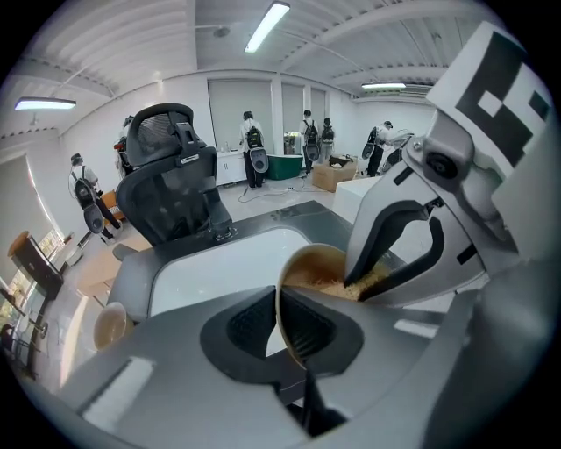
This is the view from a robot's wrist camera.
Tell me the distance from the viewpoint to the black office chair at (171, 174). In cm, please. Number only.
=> 37.0
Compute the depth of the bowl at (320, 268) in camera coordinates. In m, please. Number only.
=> 0.143
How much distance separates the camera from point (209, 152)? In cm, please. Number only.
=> 53.1
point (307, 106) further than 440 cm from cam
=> no
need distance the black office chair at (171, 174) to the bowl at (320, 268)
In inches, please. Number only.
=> 20.3
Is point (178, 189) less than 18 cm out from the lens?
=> no
